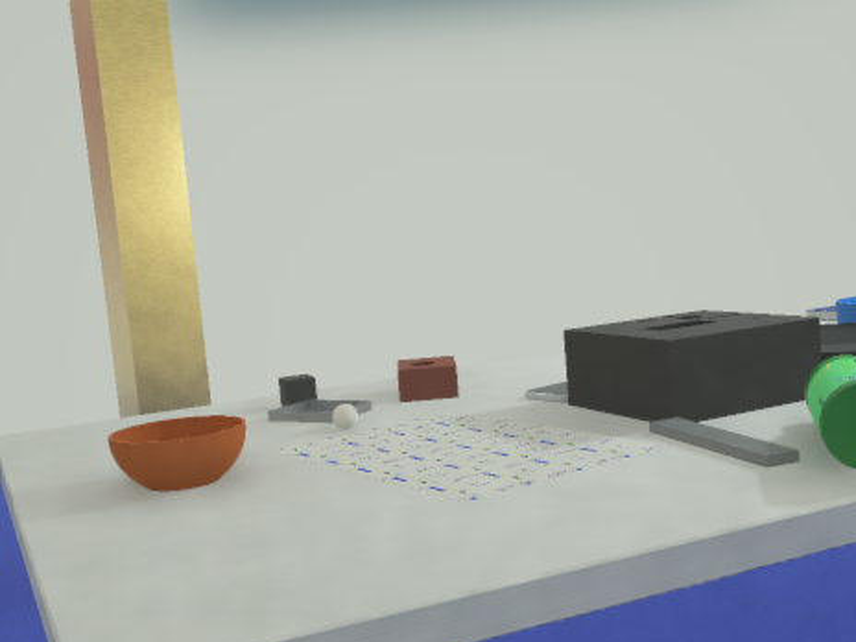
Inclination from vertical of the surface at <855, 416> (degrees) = 0 deg
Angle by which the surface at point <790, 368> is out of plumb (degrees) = 0 deg
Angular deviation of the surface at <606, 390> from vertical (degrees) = 0 deg
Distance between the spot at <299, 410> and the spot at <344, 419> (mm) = 153 millimeters
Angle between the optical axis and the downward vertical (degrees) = 85 deg
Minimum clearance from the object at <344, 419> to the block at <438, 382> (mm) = 116 millimeters
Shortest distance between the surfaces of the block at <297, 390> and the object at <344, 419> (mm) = 130 millimeters
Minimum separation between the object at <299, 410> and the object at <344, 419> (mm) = 16 millimeters
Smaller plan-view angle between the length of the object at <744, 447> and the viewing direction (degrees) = 18 deg
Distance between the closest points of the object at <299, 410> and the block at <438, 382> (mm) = 45 millimeters
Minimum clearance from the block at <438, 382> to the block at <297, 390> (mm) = 92 millimeters
